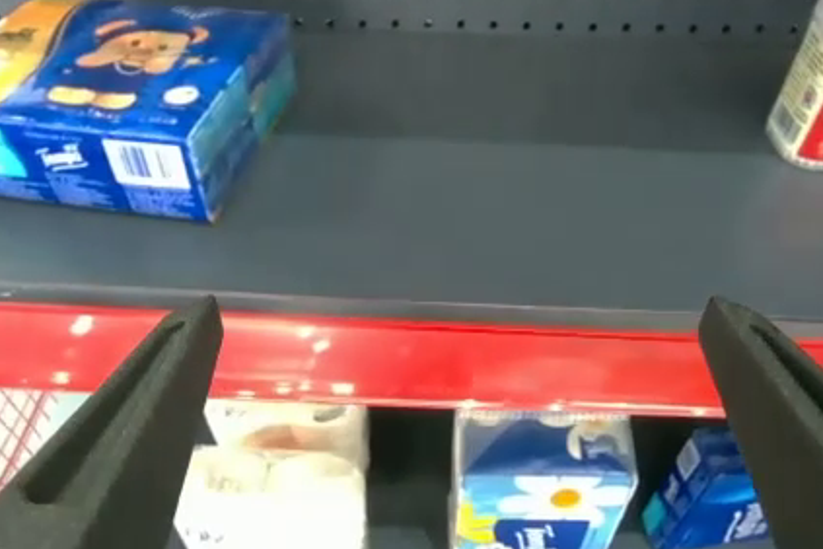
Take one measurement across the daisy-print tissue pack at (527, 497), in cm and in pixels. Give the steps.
True span: about 13.7 cm
Endpoints: (454, 496), (627, 500)
Span in the image = sqrt((627 - 454)^2 + (500 - 496)^2) = 173 px
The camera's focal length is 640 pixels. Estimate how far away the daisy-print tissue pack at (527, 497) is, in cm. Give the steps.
Distance = focal length * true span / span in the image = 640 * 13.7 / 173 = 50.7 cm
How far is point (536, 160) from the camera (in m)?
0.375
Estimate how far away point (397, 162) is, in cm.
37.0
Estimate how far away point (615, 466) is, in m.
0.490
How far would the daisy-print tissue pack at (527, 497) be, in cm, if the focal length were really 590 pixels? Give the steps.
Distance = focal length * true span / span in the image = 590 * 13.7 / 173 = 46.7 cm
